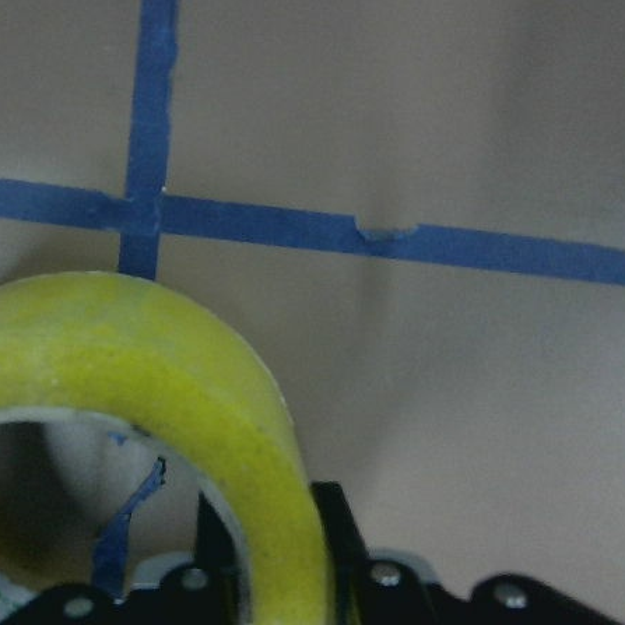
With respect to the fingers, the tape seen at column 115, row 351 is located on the left.
